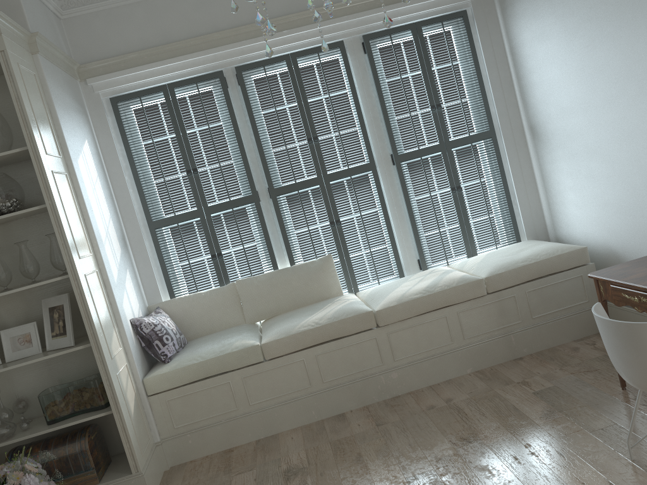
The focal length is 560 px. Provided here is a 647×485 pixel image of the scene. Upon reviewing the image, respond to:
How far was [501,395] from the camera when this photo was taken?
11.1ft

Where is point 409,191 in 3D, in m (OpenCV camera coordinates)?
(0.69, -0.41, 4.47)

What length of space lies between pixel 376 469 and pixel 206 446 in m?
1.29

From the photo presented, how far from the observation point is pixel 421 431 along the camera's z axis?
321 cm

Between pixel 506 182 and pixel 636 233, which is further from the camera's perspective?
pixel 506 182

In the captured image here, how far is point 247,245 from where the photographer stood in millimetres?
4467

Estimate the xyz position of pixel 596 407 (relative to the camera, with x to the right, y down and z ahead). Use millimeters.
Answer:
(1432, 868, 2942)

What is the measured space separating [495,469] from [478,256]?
205cm

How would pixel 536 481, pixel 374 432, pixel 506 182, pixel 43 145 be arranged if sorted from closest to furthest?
1. pixel 536 481
2. pixel 43 145
3. pixel 374 432
4. pixel 506 182

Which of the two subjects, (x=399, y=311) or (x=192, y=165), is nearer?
(x=399, y=311)

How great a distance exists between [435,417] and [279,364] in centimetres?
105

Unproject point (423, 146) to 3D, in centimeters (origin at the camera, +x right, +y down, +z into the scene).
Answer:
(80, -76, 446)

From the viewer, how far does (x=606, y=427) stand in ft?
8.98

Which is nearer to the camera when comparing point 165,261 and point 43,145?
point 43,145

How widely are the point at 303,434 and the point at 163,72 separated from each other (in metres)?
2.80

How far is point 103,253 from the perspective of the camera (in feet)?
11.6

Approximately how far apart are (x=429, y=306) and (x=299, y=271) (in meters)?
1.08

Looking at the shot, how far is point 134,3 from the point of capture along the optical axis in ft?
13.6

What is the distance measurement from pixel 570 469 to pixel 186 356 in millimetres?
2381

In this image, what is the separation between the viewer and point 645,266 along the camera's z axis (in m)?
2.89

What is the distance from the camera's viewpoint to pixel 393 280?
4362mm

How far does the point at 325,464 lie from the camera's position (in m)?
3.12

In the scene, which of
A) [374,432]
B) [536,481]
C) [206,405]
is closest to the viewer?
[536,481]
